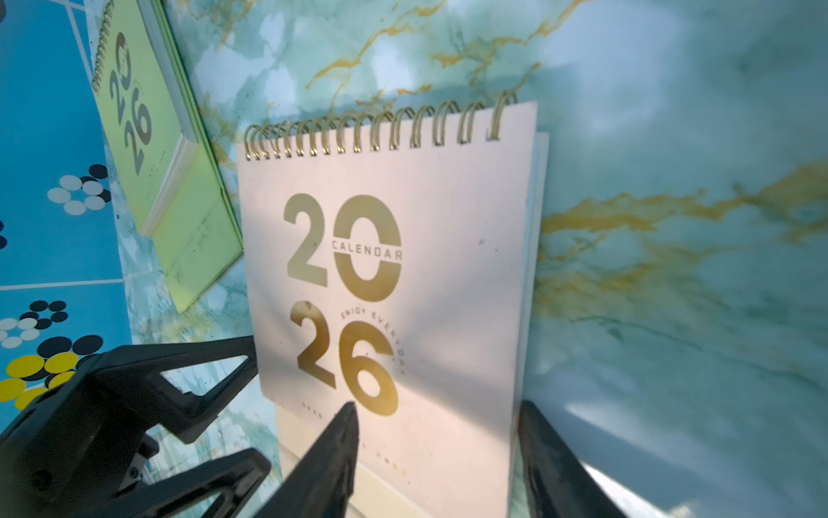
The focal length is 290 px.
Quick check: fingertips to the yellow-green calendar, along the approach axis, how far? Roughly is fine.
17 cm
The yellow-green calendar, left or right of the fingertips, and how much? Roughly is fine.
Left by 22 cm
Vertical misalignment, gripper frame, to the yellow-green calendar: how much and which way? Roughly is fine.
Up by 6 cm
